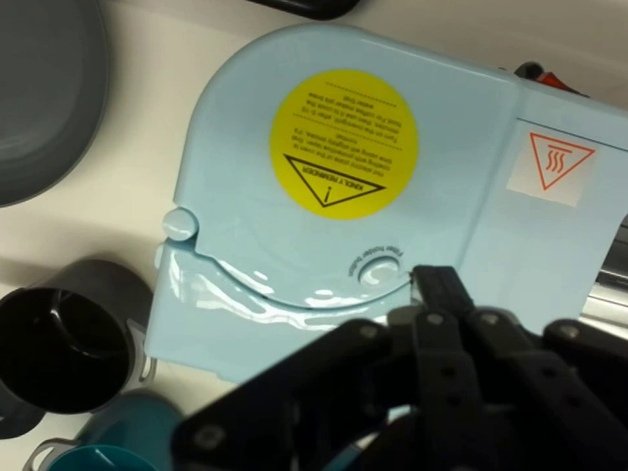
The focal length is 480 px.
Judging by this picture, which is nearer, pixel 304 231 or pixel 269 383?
pixel 269 383

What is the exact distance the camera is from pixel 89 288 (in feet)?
1.313

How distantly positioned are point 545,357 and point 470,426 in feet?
0.104

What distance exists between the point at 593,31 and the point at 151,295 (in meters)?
0.446

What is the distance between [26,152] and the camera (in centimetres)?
42.7

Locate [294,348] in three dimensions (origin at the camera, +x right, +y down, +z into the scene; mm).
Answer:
(-9, 56, 237)

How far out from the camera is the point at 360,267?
0.219 meters

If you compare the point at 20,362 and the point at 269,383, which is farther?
the point at 20,362

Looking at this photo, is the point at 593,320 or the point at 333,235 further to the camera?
the point at 593,320

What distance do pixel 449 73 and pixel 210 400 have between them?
0.415m

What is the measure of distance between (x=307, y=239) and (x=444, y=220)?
6.2cm

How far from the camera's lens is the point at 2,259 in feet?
1.524

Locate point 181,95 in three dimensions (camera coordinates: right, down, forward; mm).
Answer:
(-110, -118, 410)

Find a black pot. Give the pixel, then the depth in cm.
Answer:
[61, 347], 46.7 cm

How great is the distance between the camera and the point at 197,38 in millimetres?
396

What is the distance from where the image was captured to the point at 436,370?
97mm

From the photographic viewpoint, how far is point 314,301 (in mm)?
227

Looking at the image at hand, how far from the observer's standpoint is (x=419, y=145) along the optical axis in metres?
0.205
